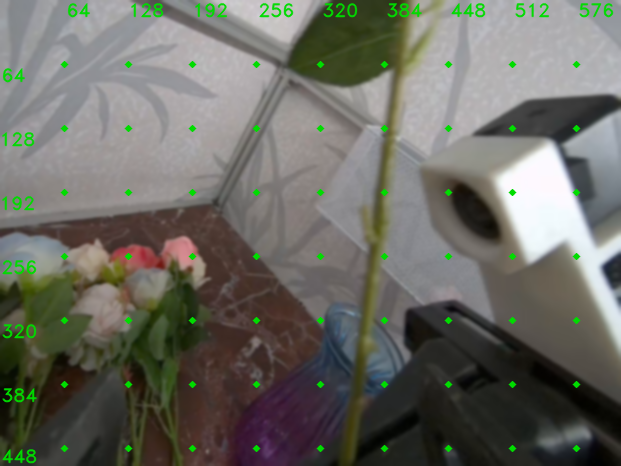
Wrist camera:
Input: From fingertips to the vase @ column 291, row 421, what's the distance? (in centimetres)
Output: 35.9 cm
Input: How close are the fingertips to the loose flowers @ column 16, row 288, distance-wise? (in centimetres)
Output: 39.7 cm
